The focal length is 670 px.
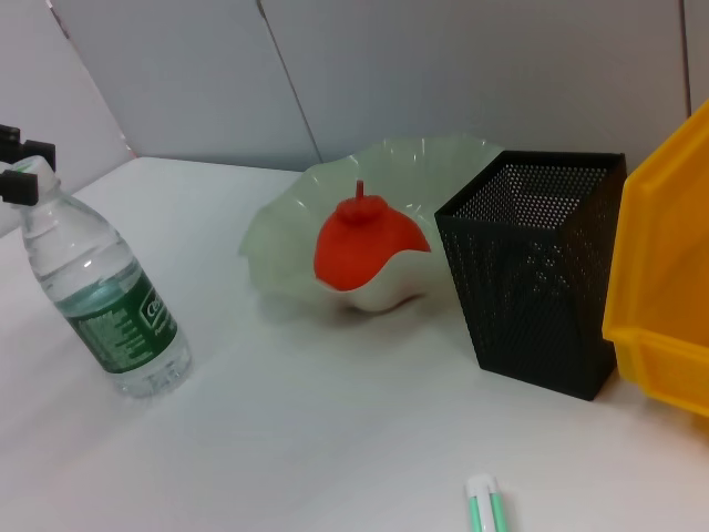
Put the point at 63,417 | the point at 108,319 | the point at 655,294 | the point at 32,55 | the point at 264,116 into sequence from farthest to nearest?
the point at 32,55
the point at 264,116
the point at 63,417
the point at 108,319
the point at 655,294

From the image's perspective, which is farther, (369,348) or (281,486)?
(369,348)

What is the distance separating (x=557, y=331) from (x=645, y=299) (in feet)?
0.156

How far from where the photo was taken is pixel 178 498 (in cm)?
39.5

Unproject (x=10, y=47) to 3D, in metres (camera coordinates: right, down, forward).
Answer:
(-0.452, -0.284, 0.871)

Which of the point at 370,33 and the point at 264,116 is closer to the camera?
the point at 370,33

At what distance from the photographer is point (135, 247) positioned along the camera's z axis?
72.7 centimetres

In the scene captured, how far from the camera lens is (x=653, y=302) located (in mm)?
315

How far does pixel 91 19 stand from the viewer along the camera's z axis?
86.8 centimetres

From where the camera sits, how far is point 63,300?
43.4 cm

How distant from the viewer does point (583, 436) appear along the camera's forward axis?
34.0 cm

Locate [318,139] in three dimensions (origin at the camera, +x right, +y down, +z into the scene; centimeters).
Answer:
(-4.7, -14.0, 73.3)

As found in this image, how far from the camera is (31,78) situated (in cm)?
89.8

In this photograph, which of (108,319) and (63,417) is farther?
(63,417)

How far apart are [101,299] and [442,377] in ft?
0.736

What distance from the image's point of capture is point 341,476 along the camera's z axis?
1.208 ft

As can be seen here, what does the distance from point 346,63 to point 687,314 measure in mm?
412

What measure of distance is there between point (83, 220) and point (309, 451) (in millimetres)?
207

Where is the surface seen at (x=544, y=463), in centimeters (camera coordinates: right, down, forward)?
(9.0, 9.7, 33.3)

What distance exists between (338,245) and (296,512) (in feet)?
0.612

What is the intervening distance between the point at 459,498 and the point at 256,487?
11.9 centimetres

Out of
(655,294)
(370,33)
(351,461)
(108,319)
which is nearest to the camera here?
(655,294)

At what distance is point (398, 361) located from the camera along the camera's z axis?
432 millimetres
